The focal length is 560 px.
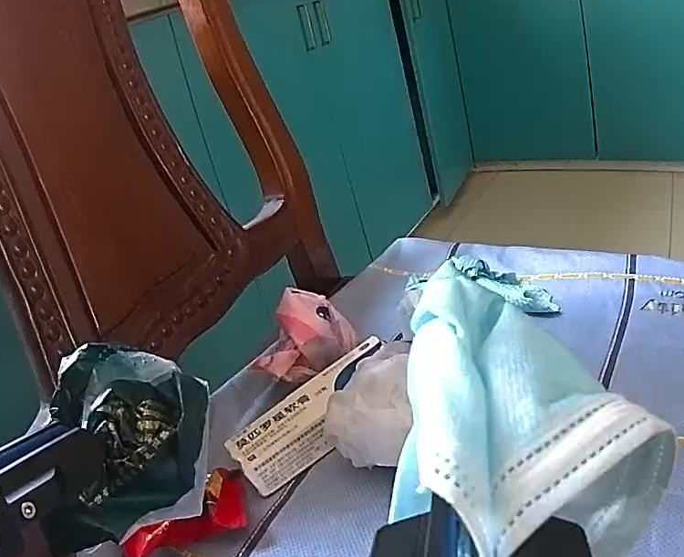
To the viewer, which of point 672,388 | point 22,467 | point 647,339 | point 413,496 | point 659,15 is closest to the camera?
point 413,496

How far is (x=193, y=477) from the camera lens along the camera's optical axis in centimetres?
18.3

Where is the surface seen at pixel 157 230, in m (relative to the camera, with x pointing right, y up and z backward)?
(-0.140, 0.037, -0.405)

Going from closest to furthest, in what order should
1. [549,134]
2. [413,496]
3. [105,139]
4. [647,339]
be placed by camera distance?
[413,496]
[647,339]
[105,139]
[549,134]

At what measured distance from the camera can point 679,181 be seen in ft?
4.922

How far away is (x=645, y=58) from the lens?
1.428m

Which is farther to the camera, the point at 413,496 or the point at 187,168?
the point at 187,168

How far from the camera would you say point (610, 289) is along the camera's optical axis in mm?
399

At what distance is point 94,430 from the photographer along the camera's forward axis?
0.580 feet

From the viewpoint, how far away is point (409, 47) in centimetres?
143.4

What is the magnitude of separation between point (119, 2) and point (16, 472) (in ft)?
1.199

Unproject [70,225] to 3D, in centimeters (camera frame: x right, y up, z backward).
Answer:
(-18.4, 3.8, -34.5)

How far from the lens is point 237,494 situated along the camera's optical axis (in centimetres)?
32.6

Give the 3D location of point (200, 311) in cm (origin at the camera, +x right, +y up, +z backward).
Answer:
(-11.0, -2.3, -42.2)

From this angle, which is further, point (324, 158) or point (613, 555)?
point (324, 158)

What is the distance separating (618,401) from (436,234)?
1.534 meters

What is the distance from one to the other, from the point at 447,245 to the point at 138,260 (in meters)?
0.292

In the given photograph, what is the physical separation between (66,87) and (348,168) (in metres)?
0.962

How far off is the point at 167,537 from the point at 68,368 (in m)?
0.178

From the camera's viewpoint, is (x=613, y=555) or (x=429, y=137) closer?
(x=613, y=555)

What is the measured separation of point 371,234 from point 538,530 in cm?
130.7

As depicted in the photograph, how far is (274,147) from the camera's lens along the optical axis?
1.675 feet

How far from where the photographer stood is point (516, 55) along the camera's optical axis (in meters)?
1.637
